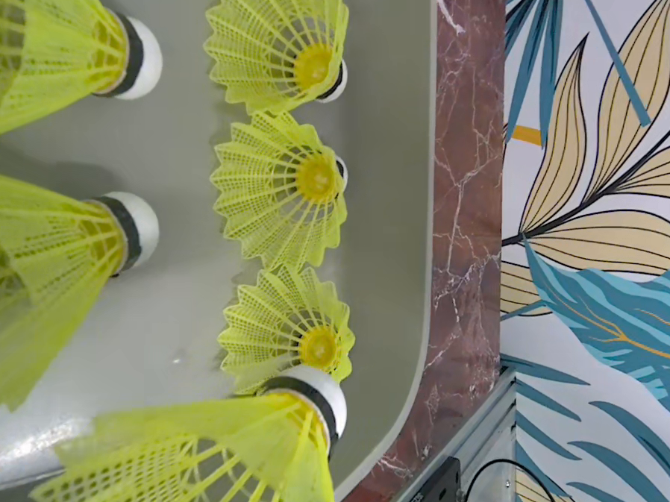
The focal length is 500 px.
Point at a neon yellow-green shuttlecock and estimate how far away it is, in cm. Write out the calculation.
Location: (277, 179)
Opposite edges: (219, 191), (344, 189)
Size in the image = √((344 − 219)² + (191 − 189)²) = 125 px
Physical size ≈ 5.8 cm
Distance from the camera = focal length × physical size / size in the image = 500 × 5.8 / 125 = 23.2 cm
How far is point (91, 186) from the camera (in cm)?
18.1
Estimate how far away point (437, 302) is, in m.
0.45
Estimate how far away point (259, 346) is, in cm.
25.4
